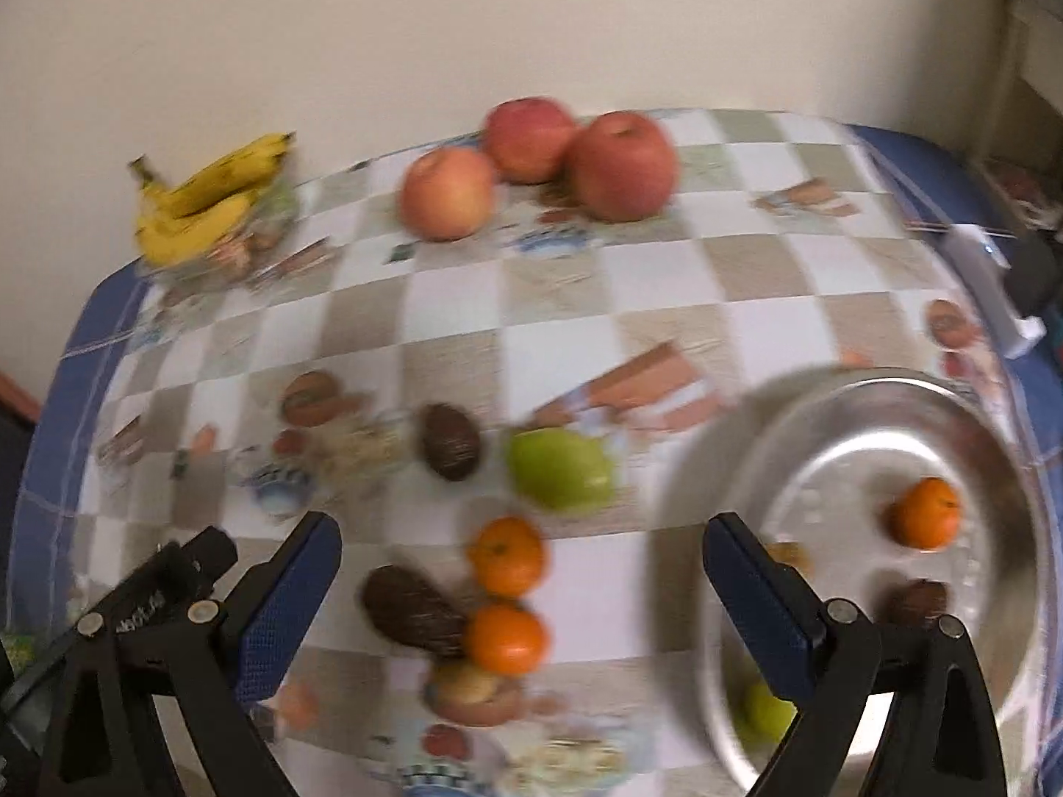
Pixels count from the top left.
Relative to the camera, the green fruit at x=767, y=707 sits at a depth of 5.2 inches.
To fit around the round brown fruit at x=451, y=439, the fingers should spread 1.4 inches.
Along the camera's viewing axis, the dark brown fruit at x=411, y=612 is 7.1 inches out.
The small yellowish fruit at x=468, y=681 is at a depth of 6.7 inches.
The steel plate has a depth from the camera of 7.2 inches.
